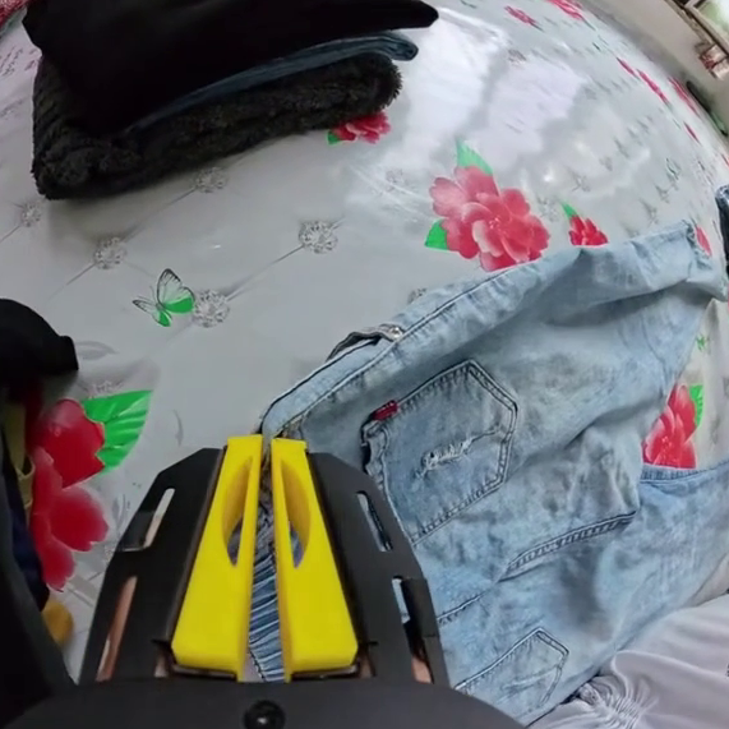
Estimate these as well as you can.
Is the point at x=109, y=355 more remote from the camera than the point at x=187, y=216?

No

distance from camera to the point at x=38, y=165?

Around 10.5 inches.

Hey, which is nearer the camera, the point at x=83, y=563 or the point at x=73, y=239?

It's the point at x=83, y=563.

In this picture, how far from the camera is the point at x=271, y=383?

About 13.9 inches.

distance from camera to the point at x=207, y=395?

Roughly 13.1 inches from the viewpoint.

